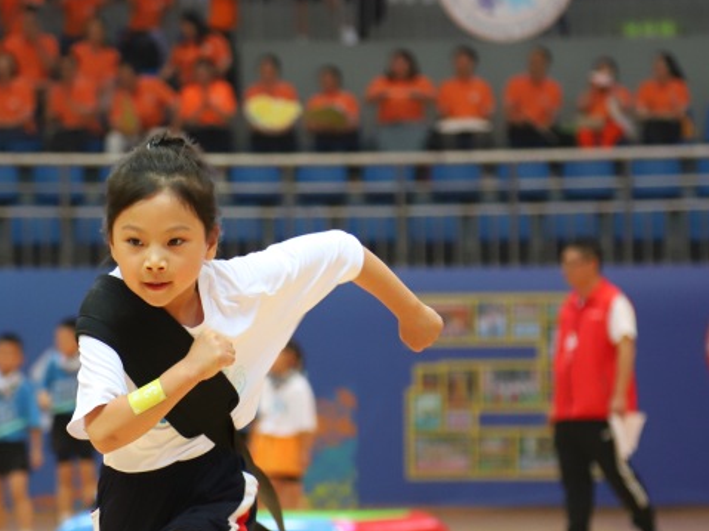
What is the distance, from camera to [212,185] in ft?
14.4

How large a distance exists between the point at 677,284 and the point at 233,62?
18.9ft

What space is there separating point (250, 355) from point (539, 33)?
17405 mm

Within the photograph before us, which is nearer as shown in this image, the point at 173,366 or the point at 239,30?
the point at 173,366

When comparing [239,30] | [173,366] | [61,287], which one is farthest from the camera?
[239,30]

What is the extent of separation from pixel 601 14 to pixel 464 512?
21.7 ft

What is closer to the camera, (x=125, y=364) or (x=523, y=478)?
(x=125, y=364)

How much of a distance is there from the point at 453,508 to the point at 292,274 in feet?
46.5

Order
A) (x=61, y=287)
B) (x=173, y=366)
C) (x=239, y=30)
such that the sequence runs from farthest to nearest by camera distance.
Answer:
1. (x=239, y=30)
2. (x=61, y=287)
3. (x=173, y=366)

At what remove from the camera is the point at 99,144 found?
19.6 m

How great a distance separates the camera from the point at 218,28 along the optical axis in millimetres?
21674

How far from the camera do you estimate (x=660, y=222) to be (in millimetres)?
19026

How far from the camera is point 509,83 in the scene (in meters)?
20.2

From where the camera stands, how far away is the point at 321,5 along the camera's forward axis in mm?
22261

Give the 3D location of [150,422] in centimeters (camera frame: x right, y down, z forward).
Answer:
(-41, 31, 405)

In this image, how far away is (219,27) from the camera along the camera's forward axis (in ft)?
71.1

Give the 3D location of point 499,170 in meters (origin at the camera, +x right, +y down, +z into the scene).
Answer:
(1.37, -0.90, 19.43)

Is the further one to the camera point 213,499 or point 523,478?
point 523,478

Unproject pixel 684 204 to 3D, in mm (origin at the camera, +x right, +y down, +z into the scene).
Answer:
(2975, -544, 18603)

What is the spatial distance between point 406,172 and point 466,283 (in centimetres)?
147

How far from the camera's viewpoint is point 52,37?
67.3ft

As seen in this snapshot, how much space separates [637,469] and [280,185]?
415 cm

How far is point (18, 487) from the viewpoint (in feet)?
49.2
